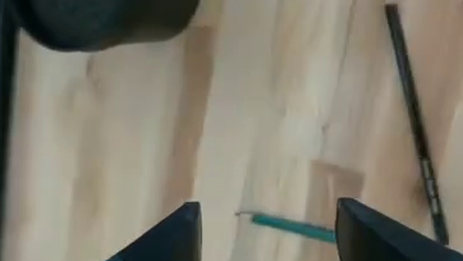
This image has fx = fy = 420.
Q1. Say how far the tool tip is from the dark pencil at 415,115. Report lengths in inches.
A1. 8.2 inches

Q2. Project the fingertip-to-green pencil at 290,225 vector onto the approach axis: how long is it in inches?
A2. 7.3 inches

Q3. In which lateral direction, left or right, does the green pencil at 290,225 sit relative to the gripper?
A3. Right

